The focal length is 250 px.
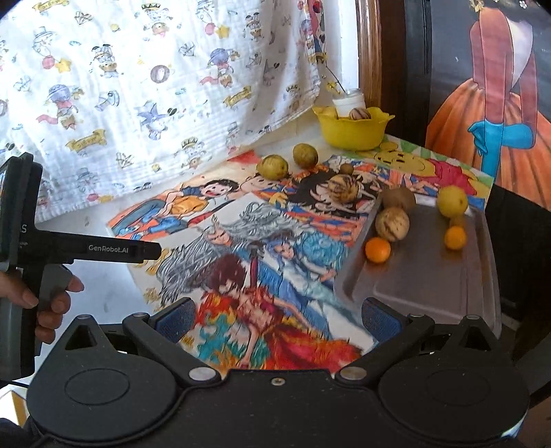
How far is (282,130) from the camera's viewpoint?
2.084ft

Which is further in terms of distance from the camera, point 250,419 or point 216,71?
point 216,71

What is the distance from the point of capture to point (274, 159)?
1.585ft

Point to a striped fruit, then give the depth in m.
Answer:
(393, 224), 0.315 m

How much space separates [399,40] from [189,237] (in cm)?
88.3

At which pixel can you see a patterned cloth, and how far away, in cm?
(155, 86), 34.6 cm

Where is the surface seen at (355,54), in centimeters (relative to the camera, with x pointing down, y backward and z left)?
(-55.2, -61.0, -23.3)

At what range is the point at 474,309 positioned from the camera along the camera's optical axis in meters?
0.224

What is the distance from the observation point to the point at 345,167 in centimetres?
51.3

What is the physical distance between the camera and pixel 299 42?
0.504m

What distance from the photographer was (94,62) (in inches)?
10.16

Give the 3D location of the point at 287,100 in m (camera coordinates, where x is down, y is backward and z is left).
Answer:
(-0.331, -0.563, -0.022)

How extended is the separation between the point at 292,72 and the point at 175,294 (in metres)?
0.556

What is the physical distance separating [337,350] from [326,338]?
0.018 meters

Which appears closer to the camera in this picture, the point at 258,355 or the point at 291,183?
the point at 258,355

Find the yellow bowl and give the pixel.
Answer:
[351,132]

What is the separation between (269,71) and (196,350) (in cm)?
57.7

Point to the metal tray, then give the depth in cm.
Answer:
(444,275), 27.6 cm

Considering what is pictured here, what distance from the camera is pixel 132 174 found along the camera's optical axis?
0.396m

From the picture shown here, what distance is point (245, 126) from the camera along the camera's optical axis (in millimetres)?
517

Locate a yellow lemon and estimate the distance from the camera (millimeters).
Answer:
(452, 201), 337 millimeters

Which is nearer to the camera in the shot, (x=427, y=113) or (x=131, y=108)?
(x=131, y=108)
